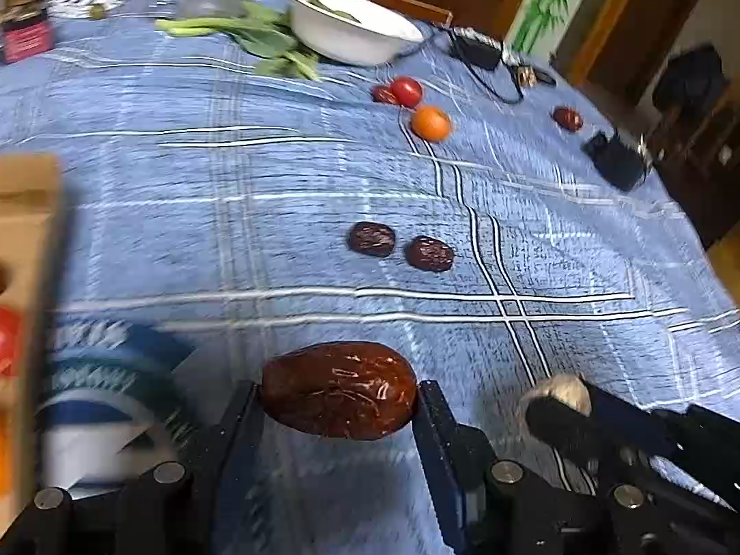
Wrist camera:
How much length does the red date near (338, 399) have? 1.7 in
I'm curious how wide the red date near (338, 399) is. 1.1 in
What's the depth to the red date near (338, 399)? 4.2 in
